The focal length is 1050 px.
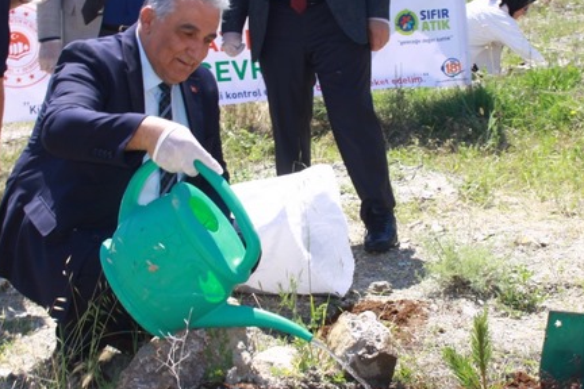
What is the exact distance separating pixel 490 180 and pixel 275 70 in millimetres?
1594

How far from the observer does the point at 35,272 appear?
344cm

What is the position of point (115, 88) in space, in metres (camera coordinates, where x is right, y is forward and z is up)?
(-0.56, 3.35, 0.34)

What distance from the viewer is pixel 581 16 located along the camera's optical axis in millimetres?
11482

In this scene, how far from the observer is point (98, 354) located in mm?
3453

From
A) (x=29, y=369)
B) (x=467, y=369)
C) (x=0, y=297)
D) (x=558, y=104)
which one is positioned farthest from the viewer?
(x=558, y=104)

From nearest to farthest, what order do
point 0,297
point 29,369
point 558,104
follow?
point 29,369 < point 0,297 < point 558,104

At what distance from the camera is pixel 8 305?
443cm

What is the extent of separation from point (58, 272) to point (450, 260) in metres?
1.66

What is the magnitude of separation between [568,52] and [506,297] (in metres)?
5.74

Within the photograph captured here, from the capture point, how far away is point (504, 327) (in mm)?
3861

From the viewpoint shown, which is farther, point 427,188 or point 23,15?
point 23,15

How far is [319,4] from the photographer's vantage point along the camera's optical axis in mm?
4613

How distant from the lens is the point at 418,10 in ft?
23.9

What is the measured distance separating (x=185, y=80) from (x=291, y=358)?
0.99m

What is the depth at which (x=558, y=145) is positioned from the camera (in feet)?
21.0

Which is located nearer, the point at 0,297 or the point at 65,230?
the point at 65,230

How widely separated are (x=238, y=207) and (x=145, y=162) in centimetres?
34

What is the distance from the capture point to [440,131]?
7032 millimetres

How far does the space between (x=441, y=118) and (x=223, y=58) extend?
1.58 metres

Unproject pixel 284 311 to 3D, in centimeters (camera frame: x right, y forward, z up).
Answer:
(-3, 412, -46)

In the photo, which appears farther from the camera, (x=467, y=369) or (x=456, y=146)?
(x=456, y=146)

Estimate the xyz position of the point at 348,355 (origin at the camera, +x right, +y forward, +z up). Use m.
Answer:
(0.18, 3.27, -0.50)
